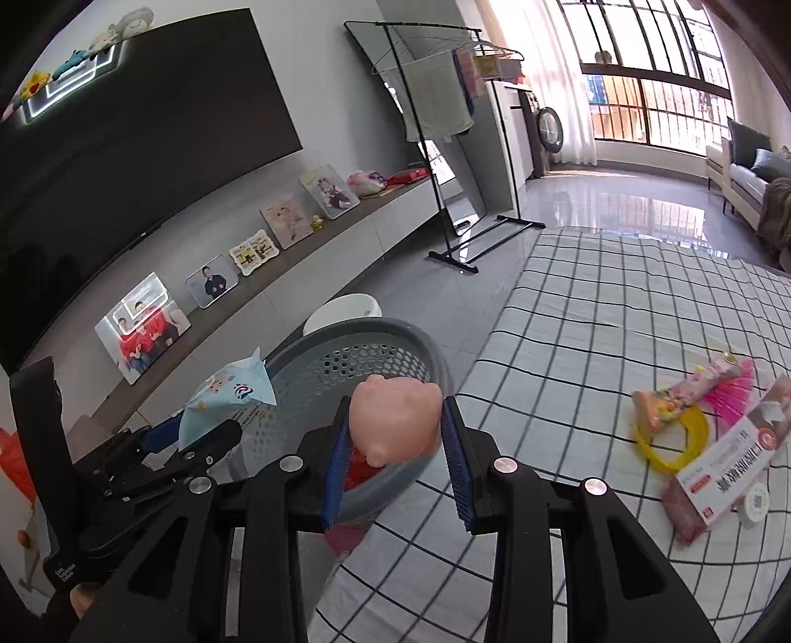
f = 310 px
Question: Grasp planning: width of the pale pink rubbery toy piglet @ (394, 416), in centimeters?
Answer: 3.3 centimeters

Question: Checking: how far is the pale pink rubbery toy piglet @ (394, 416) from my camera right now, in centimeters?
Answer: 10.5 centimeters

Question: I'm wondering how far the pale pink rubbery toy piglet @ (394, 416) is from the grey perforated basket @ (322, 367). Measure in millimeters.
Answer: 339 millimeters

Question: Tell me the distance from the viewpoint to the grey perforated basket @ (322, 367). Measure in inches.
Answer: 16.8 inches

